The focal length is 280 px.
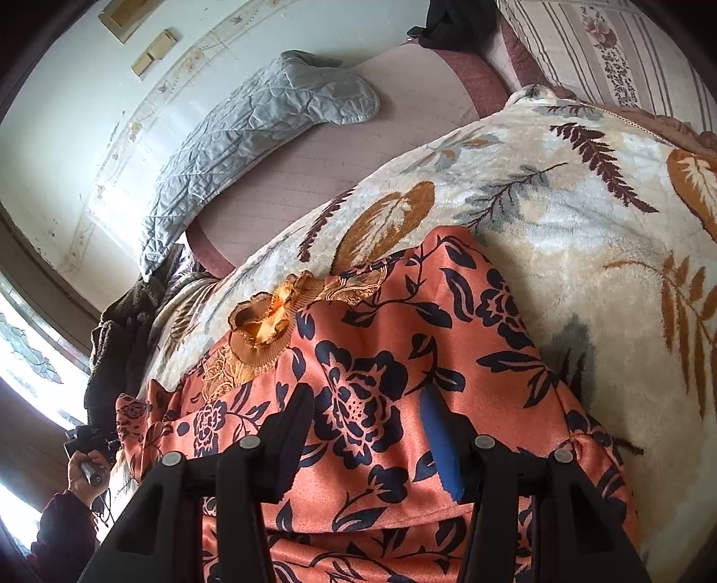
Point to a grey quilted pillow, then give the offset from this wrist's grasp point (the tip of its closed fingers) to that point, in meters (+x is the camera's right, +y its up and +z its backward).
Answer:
(251, 135), offset (-0.191, 0.343, -0.237)

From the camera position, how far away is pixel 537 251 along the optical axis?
16.6cm

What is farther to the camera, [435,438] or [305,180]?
[305,180]

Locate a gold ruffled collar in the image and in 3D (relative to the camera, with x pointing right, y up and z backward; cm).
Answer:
(265, 319), at (-11.3, -0.3, -30.3)

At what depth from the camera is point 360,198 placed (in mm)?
384

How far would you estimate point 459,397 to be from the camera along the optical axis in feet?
0.42

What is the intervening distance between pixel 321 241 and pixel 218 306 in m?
0.24

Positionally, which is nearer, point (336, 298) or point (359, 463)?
point (359, 463)

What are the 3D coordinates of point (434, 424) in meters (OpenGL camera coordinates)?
(0.025, -0.039, -0.091)

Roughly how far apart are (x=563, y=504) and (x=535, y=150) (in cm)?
34.3

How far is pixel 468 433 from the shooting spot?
82 mm

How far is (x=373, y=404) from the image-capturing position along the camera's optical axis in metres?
0.14

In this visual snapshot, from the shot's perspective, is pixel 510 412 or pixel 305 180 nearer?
pixel 510 412

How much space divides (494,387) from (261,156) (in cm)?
49.3

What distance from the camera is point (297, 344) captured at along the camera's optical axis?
19.7cm

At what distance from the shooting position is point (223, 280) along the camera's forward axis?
54.7 cm

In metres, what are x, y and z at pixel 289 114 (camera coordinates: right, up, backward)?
(-0.122, 0.333, -0.354)

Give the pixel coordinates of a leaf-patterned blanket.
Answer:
(583, 233)

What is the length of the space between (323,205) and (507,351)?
43.6 cm

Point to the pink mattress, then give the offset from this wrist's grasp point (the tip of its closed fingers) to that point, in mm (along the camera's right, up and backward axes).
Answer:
[336, 162], offset (-51, 320, -322)

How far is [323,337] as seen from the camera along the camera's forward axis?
0.17 meters
